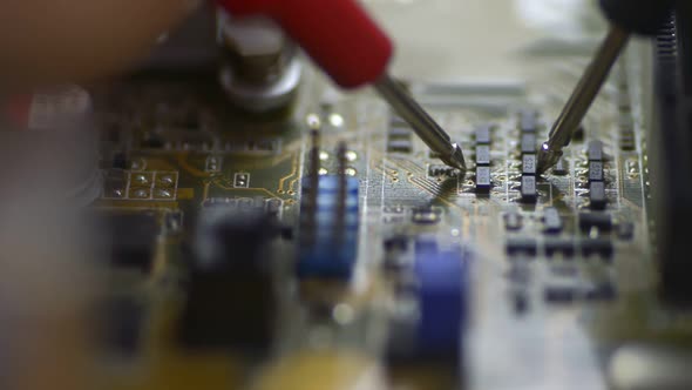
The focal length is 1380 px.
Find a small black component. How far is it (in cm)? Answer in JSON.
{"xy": [231, 283], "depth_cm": 11.9}
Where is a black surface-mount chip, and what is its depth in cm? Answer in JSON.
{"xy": [131, 239], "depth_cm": 12.5}
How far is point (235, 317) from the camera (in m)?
0.119
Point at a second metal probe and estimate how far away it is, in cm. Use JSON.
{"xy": [582, 98], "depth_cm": 13.0}
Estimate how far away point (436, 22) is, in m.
0.152
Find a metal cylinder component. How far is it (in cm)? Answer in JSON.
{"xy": [258, 64], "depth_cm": 13.9}
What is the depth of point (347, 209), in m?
0.127
